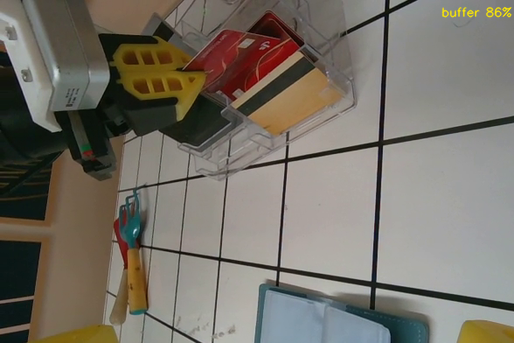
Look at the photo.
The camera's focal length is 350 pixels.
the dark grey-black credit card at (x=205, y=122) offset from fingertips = left 8 centimetres, then up 0 centimetres, then forward 28 centimetres
